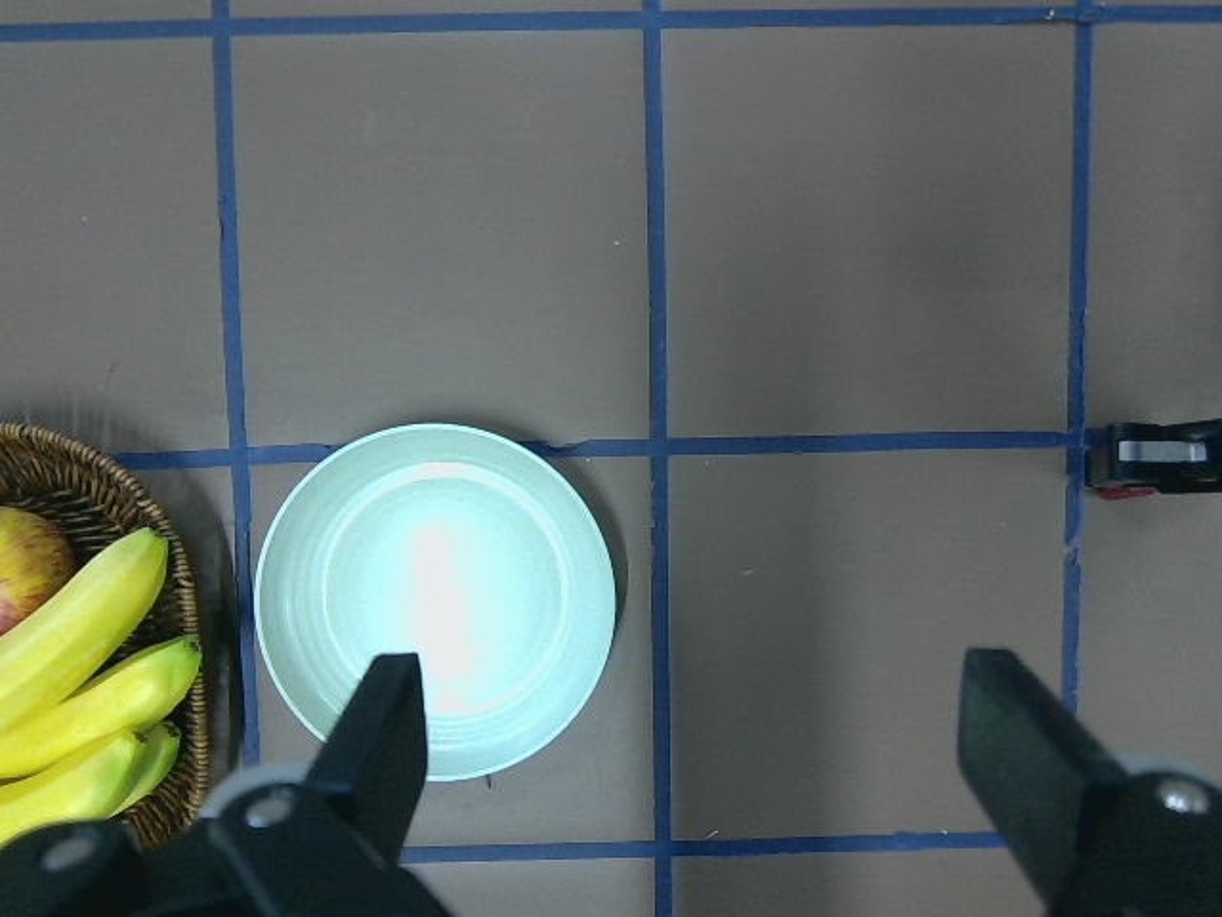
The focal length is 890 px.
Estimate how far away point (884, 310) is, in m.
0.505
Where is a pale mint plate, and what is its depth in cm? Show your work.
Location: (434, 539)
Opposite edges: (267, 534), (604, 659)
Span in pixels = sqrt((604 - 267)^2 + (659 - 534)^2) = 359 px
True span: about 19.7 cm
Distance = focal length * true span / span in pixels = 890 * 19.7 / 359 = 48.8 cm
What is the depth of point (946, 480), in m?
0.512
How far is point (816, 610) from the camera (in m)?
0.517
